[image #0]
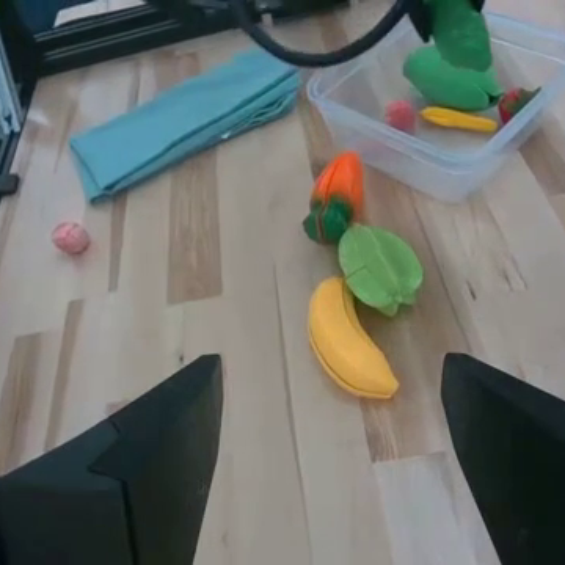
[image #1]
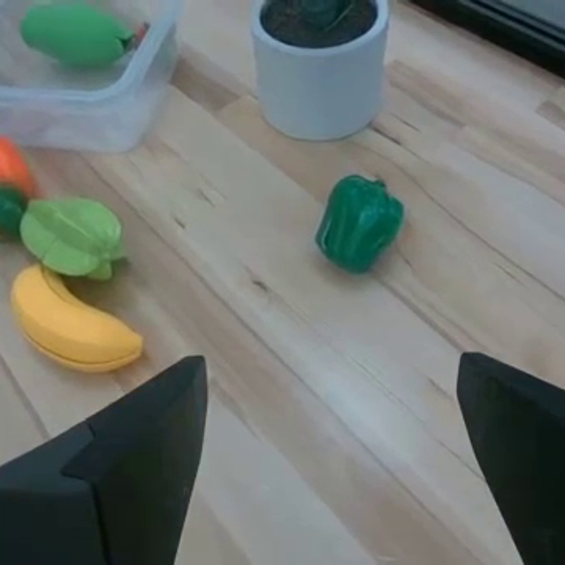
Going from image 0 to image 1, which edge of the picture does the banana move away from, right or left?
Right.
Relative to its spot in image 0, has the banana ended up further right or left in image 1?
Left.
